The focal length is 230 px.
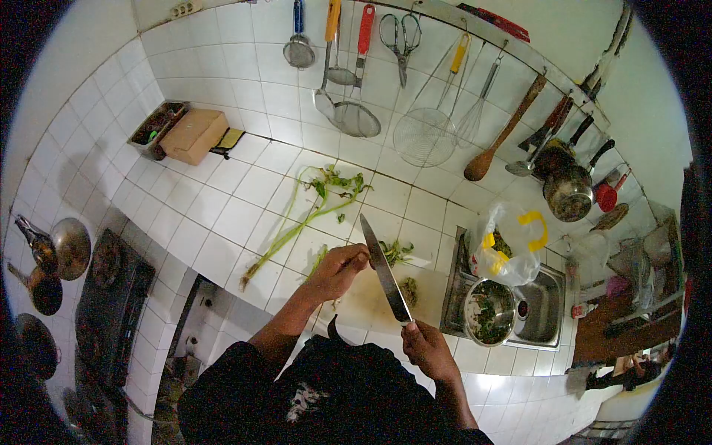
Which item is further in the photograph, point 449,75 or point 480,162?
point 480,162

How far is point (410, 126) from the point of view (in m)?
0.62

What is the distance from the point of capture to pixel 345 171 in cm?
85.0

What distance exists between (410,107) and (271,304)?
0.70 metres

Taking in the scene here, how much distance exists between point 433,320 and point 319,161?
27.29 inches

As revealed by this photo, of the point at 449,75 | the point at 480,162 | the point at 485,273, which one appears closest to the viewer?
the point at 449,75

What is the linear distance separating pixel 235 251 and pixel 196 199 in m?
0.30

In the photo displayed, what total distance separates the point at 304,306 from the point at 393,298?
0.16 m

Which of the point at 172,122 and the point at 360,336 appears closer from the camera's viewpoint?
the point at 360,336

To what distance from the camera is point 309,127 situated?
2.577 feet

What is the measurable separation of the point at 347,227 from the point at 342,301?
0.25m

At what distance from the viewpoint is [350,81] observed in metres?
0.53

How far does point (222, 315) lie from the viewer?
1271mm

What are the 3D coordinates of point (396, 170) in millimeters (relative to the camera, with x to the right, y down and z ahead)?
(171, -179, 821)

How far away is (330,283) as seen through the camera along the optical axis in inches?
14.18

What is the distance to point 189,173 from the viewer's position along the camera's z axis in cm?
79.9

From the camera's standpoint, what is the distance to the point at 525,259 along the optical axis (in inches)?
21.76

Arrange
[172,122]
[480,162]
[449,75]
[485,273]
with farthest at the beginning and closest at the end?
[172,122], [480,162], [485,273], [449,75]

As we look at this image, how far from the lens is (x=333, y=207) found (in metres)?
0.78

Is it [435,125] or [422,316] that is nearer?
[435,125]

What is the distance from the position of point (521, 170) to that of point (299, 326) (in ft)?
2.35

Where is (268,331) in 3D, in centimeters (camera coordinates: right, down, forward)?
(-15.3, 21.1, 37.5)

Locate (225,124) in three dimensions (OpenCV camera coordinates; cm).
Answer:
(-55.6, -42.6, 85.3)
